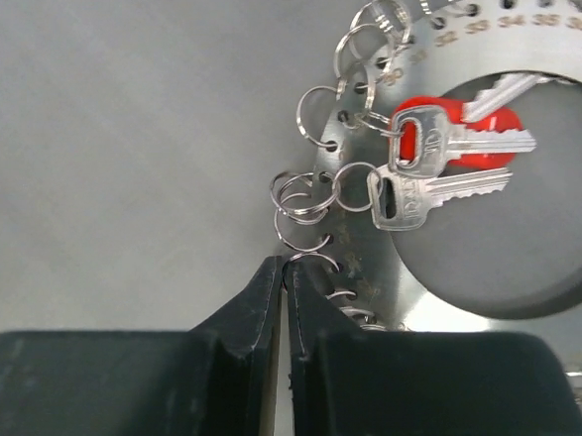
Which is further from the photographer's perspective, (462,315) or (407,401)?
(462,315)

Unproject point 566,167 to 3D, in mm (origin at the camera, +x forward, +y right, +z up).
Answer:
(140, 100, 18)

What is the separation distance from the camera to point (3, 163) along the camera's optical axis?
0.524 ft

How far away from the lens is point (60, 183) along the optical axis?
0.158m

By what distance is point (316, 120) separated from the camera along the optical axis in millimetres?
147

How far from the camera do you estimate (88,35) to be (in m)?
0.152

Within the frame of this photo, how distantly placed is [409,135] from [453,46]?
0.107ft

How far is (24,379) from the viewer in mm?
32

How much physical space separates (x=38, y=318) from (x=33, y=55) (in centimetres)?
10.9

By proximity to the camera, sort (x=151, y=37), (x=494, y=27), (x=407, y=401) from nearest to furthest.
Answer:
(x=407, y=401), (x=494, y=27), (x=151, y=37)

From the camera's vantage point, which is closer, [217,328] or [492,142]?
[217,328]

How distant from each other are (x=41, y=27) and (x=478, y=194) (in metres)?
0.183

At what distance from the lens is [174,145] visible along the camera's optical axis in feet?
0.499

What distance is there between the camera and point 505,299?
0.148 meters

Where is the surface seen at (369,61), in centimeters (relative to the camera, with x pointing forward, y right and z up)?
(13.8, 2.8, 5.5)

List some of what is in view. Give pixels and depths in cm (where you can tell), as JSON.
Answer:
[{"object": "keyring", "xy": [314, 257]}, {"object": "red tag", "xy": [499, 123], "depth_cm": 13.7}]

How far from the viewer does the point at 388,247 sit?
0.147 m

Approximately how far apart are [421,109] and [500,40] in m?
0.034
